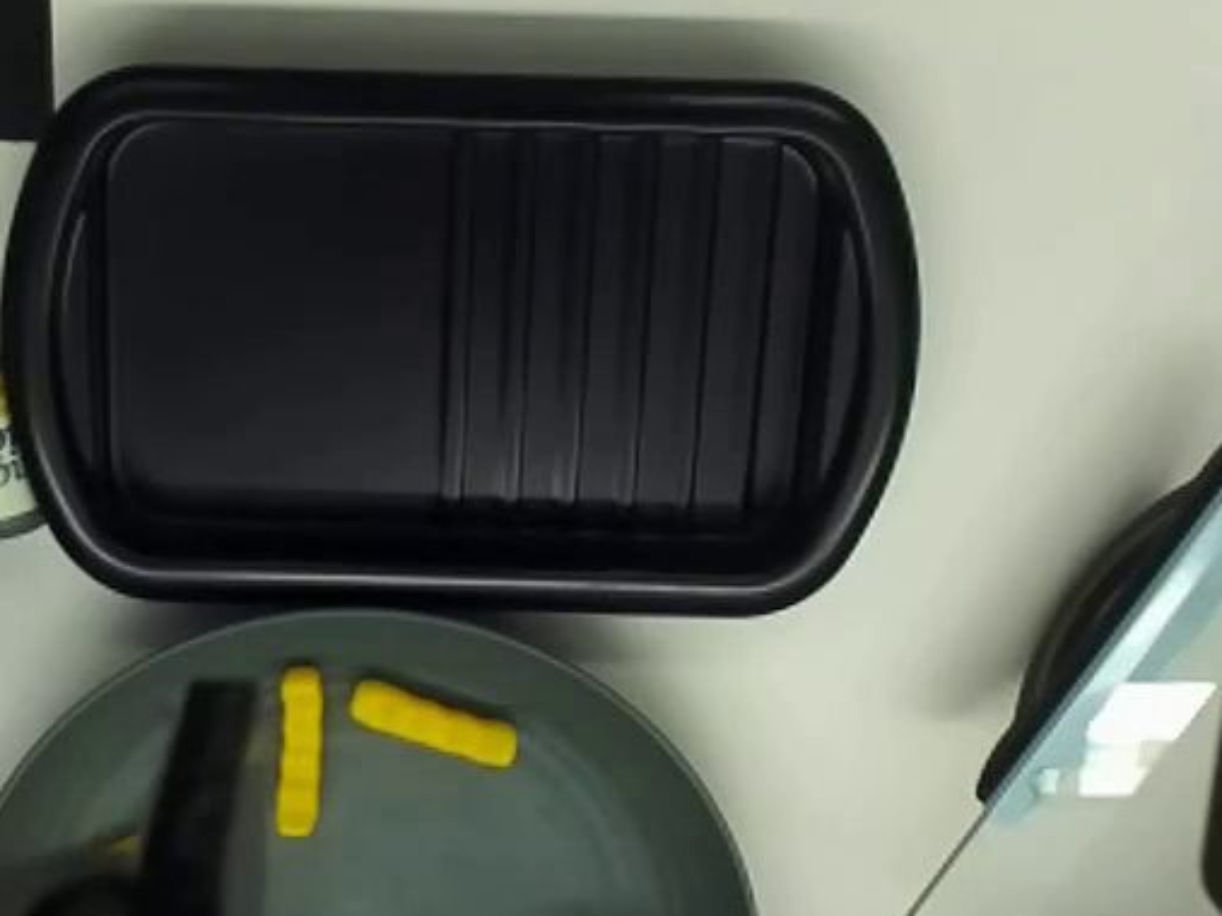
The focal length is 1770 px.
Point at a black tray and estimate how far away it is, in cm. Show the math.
Position in the image: (461, 331)
Opposite edges: (6, 327), (915, 353)
Apparent size = sqrt((915 - 6)**2 + (353 - 327)**2) = 909 px
Physical size ~ 25.9 cm
Depth = focal length * physical size / apparent size = 1770 * 25.9 / 909 = 50.4 cm
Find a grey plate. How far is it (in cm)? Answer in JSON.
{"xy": [514, 890], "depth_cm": 58.1}
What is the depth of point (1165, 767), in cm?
56.7
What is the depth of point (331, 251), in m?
0.525
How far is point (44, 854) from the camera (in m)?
0.567
